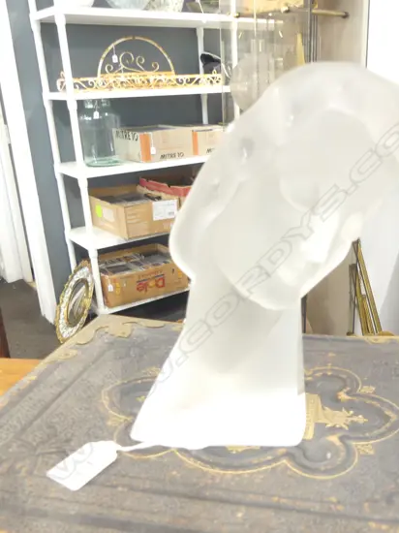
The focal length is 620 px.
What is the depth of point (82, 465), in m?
0.367
